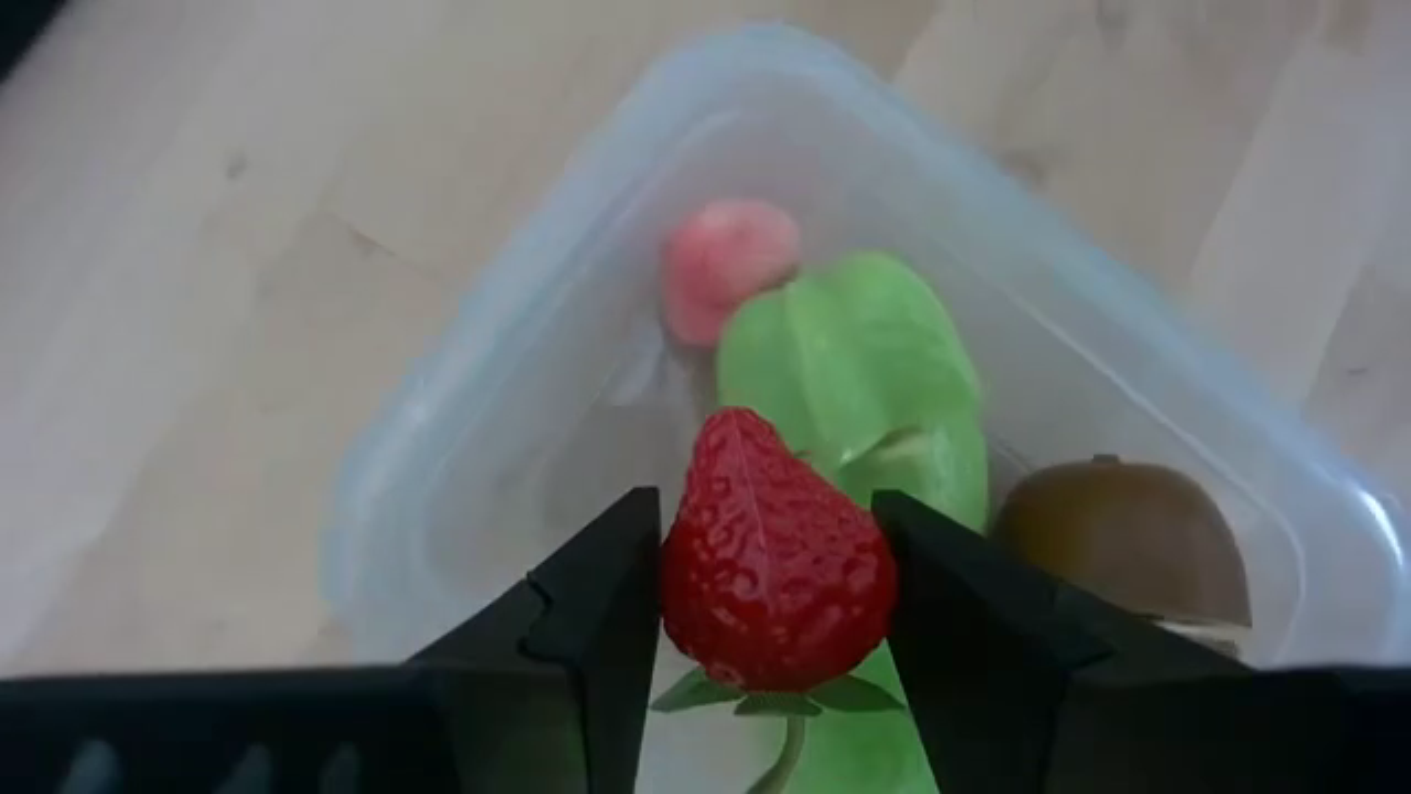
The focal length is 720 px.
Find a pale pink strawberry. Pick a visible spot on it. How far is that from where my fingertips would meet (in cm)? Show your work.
Where the fingertips would meet: pixel (777, 529), depth ≈ 11.0 cm
Pale pink strawberry: pixel (733, 263), depth ≈ 14.0 cm
Ahead = object depth − fingertip depth = 14.0 − 11.0 = 3.0 cm
Right of the fingertips ≈ -0.6 cm
Down from the fingertips ≈ -4.7 cm
Distance = √(ahead² + right² + down²) = √(3.0² + (-0.6)² + (-4.7)²) = 5.6 cm
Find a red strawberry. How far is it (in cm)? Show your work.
Pixel: (770, 585)
Edges: (681, 497), (860, 658)
Span in pixels = √((860 − 681)² + (658 − 497)²) = 241 px
Real span ≈ 2.9 cm
Distance from the camera = focal length × real span ÷ span in pixels = 720 × 2.9 ÷ 241 = 8.7 cm
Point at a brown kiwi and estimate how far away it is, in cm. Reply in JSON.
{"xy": [1114, 537], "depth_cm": 12.9}
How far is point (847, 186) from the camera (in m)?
0.174
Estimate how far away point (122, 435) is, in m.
0.144
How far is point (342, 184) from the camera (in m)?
0.155
